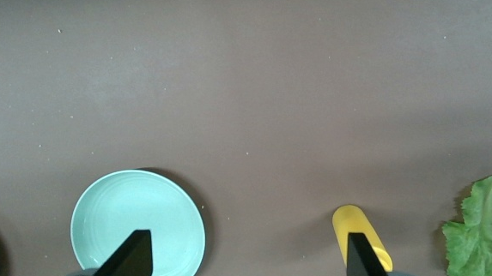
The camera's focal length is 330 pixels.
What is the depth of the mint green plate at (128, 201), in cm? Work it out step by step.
Physical size ≈ 19.8 cm
Edge pixels: (80, 199), (199, 265)
Size in the image = √((199 - 80)² + (265 - 199)²) = 136 px
Distance = focal length × physical size / size in the image = 330 × 19.8 / 136 = 48.0 cm
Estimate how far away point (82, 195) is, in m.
0.47
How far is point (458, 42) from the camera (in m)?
0.45
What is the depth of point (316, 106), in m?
0.47
